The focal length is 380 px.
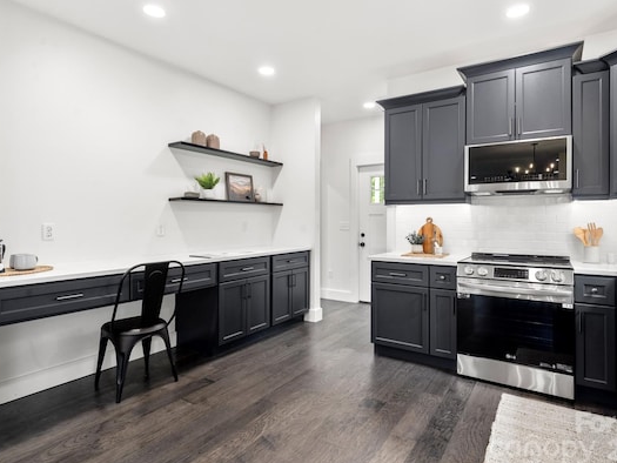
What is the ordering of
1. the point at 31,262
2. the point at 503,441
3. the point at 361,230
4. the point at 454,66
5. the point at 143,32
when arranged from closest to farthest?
the point at 503,441
the point at 31,262
the point at 143,32
the point at 454,66
the point at 361,230

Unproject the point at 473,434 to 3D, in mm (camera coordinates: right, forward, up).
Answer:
(985, 2232, -1211)

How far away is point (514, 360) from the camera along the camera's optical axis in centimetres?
283

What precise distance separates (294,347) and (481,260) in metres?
1.98

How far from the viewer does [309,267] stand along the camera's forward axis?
4.82 m

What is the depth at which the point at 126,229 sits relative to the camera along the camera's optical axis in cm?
350

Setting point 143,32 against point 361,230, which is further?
point 361,230

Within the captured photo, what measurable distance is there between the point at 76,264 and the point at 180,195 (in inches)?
49.0

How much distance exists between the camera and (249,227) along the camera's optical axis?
4836 millimetres

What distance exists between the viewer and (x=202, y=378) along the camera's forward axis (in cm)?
309

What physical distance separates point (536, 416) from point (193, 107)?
410 cm

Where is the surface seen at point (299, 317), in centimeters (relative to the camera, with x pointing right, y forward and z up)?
(-11, 478, -109)

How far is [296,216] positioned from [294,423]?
2919 mm

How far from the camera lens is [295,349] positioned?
3768mm

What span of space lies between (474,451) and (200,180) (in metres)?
3.31

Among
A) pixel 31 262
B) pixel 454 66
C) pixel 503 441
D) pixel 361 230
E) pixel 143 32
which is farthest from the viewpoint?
pixel 361 230

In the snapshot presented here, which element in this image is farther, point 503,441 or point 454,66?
point 454,66

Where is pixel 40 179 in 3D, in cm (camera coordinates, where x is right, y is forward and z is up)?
(-203, 294, 40)

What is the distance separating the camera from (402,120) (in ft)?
12.2

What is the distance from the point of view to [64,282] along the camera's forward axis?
2491 mm

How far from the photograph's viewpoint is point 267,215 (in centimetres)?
509

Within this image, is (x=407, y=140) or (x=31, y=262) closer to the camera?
(x=31, y=262)

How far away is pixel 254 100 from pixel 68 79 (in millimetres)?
2228
